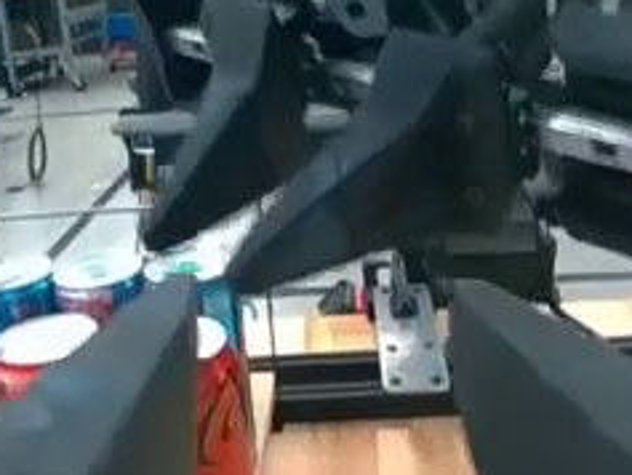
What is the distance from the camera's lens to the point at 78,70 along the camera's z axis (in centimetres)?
604.3

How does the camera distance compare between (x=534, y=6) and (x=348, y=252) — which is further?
(x=534, y=6)

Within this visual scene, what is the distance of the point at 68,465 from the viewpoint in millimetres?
61

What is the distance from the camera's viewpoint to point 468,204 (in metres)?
0.237

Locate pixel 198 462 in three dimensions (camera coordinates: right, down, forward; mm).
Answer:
(-57, 105, 414)

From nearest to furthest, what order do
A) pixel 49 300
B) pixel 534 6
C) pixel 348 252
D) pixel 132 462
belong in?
pixel 132 462, pixel 348 252, pixel 534 6, pixel 49 300

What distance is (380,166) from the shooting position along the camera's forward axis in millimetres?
216

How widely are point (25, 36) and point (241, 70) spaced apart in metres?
6.046

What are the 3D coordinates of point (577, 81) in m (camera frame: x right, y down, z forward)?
(0.065, -0.039, 0.218)

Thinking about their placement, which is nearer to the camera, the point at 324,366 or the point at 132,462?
the point at 132,462

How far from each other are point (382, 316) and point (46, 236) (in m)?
3.231

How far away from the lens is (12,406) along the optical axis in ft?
0.231

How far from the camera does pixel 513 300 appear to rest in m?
0.100

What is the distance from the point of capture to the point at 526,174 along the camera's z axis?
23.5 cm

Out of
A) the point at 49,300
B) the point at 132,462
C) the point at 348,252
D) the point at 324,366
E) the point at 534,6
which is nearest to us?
the point at 132,462

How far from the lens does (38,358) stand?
422 millimetres

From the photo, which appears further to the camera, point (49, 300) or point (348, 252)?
point (49, 300)

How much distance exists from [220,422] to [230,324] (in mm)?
85

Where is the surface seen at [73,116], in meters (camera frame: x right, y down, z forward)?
(-1.632, -0.812, 5.630)

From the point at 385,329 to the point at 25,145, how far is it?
15.470 ft

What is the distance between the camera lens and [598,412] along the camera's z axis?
0.241 ft

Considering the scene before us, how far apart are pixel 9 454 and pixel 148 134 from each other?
3.408 ft
